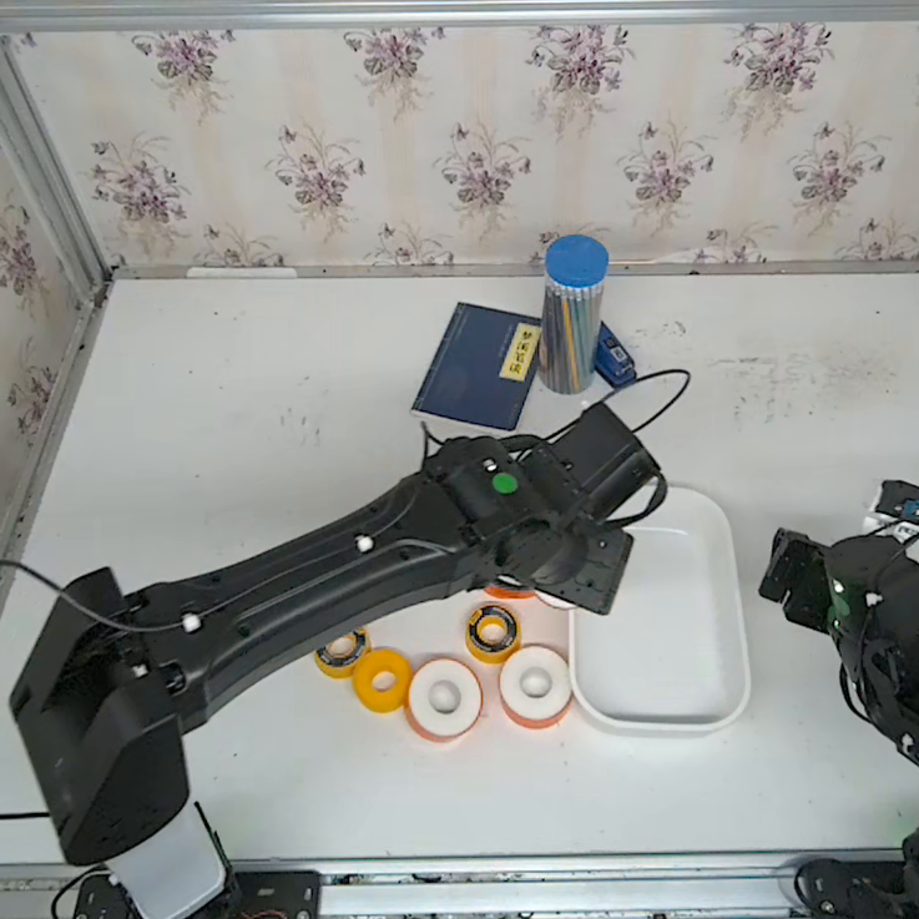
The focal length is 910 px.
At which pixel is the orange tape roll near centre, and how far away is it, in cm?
(444, 696), 86.4 cm
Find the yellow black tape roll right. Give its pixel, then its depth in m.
(493, 634), 0.904 m
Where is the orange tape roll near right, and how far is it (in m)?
(534, 677), 0.875 m
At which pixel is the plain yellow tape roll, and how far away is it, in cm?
(382, 678), 87.8 cm
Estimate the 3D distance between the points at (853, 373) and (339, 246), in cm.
68.8
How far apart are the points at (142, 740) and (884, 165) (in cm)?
108.9
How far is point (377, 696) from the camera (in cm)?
86.0
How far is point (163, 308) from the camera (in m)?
1.195
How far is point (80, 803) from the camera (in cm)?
42.2
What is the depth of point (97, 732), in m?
0.413
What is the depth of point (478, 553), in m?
0.522
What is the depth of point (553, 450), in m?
0.602
